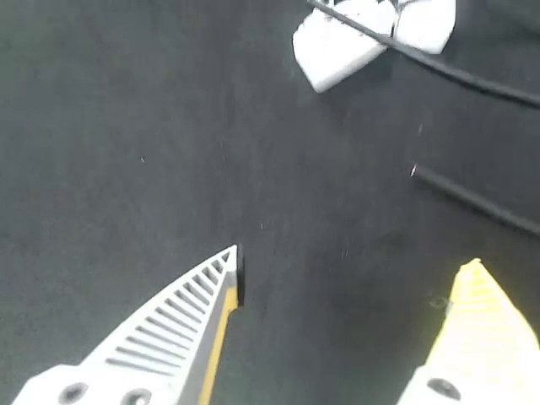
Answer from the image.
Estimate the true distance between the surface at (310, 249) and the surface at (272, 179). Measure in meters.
0.043 meters
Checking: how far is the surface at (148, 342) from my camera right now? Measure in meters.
0.086 meters
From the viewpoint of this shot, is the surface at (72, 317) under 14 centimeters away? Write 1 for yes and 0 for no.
0
